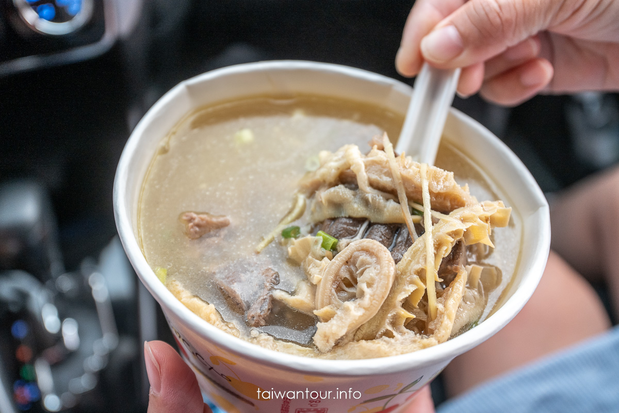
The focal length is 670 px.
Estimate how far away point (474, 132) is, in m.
0.264
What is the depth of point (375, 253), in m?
0.207
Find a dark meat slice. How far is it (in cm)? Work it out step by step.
Position in the image: (248, 289)
Edges: (229, 264), (266, 315)
Size in pixels = √((266 - 229)² + (315 - 264)²) = 63 px
Physical size ≈ 2.1 cm
Depth = focal length · physical size / size in pixels = 670 · 2.1 / 63 = 22.3 cm
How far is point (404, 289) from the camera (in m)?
0.205
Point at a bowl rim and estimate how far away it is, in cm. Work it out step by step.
Position in the image: (302, 360)
Edges: (113, 196), (528, 298)
Size in pixels = √((528 - 113)² + (298 - 196)²) = 427 px
Physical size ≈ 12.6 cm
Depth = focal length · physical size / size in pixels = 670 · 12.6 / 427 = 19.8 cm
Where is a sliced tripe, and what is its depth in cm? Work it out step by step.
Position in the image: (384, 179)
Edges: (307, 173), (474, 197)
Size in pixels = √((474 - 307)² + (197 - 173)²) = 169 px
Physical size ≈ 5.9 cm
Depth = focal length · physical size / size in pixels = 670 · 5.9 / 169 = 23.4 cm
